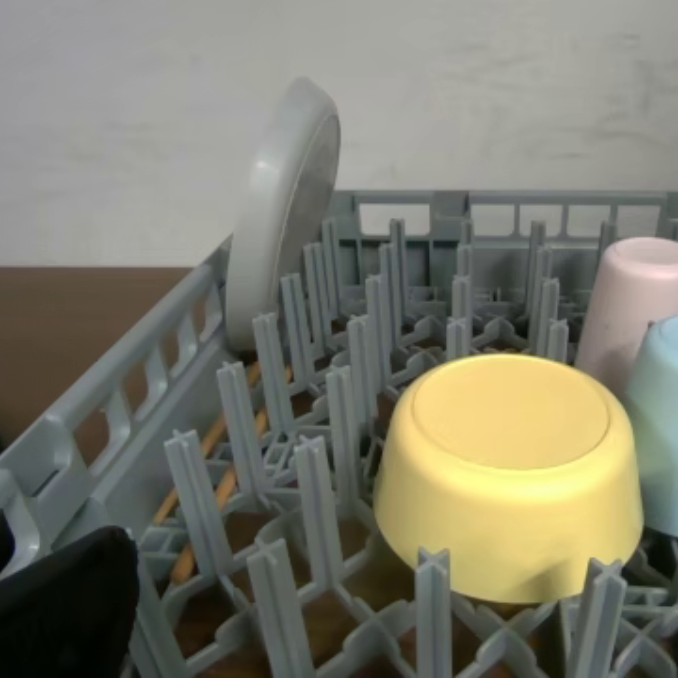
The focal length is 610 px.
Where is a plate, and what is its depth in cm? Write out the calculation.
Position in the image: (279, 208)
Opposite edges: (234, 351), (321, 90)
Apparent size = √((321 − 234)² + (351 − 90)²) = 275 px
Real size ≈ 16.8 cm
Distance = focal length × real size / apparent size = 610 × 16.8 / 275 = 37.3 cm
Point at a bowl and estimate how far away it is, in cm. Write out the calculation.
Position in the image: (509, 469)
Opposite edges: (377, 480), (637, 480)
Apparent size = 637 − 377 = 260 px
Real size ≈ 10.2 cm
Distance = focal length × real size / apparent size = 610 × 10.2 / 260 = 23.9 cm
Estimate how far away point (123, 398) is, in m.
0.289
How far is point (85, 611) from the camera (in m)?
0.081
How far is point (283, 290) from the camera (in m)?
0.380
